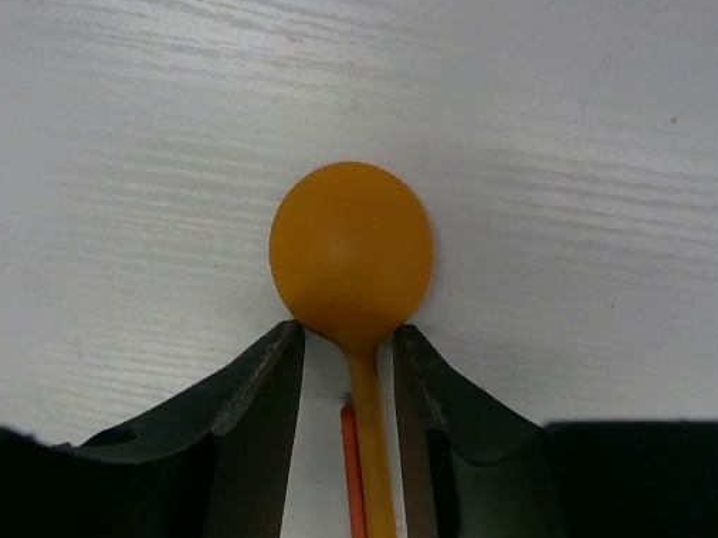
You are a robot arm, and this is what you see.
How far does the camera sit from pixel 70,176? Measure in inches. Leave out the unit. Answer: 6
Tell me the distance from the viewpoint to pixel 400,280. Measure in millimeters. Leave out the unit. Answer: 137
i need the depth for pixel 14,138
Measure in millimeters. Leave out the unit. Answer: 138
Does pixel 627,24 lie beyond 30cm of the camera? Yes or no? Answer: No
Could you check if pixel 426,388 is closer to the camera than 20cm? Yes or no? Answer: Yes
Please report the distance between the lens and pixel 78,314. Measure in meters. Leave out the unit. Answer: 0.15
